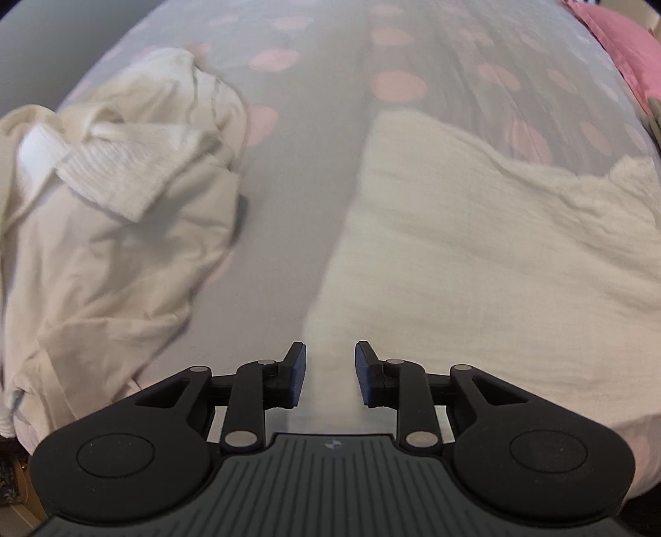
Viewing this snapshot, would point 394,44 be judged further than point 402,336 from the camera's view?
Yes

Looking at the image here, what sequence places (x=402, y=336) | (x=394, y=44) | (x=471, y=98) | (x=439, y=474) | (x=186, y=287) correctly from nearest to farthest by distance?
1. (x=439, y=474)
2. (x=402, y=336)
3. (x=186, y=287)
4. (x=471, y=98)
5. (x=394, y=44)

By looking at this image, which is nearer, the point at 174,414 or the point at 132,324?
the point at 174,414

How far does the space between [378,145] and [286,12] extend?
1.495 feet

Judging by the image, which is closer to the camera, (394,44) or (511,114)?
(511,114)

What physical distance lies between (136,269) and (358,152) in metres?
0.231

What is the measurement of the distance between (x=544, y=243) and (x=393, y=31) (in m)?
0.417

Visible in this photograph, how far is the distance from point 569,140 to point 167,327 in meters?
0.523

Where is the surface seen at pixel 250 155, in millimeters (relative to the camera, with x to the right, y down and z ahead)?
(-82, -122, 287)

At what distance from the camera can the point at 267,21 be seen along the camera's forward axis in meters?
0.412

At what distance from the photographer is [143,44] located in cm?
44.4

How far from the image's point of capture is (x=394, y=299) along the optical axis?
21.0 centimetres

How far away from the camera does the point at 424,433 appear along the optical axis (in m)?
0.062

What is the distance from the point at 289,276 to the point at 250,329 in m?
0.052

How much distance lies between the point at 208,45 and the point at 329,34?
212 millimetres

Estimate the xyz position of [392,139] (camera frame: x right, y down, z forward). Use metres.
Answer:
(0.049, -0.113, 0.234)

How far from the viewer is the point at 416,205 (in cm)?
22.1

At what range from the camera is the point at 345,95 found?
1.036 feet

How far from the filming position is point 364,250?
0.722 ft

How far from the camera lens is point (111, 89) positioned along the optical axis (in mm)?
293

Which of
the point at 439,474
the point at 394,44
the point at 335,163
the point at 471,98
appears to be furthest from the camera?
the point at 394,44

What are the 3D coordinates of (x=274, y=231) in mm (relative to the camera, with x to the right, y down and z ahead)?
(-49, -38, 258)

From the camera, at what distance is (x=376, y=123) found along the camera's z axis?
0.245m
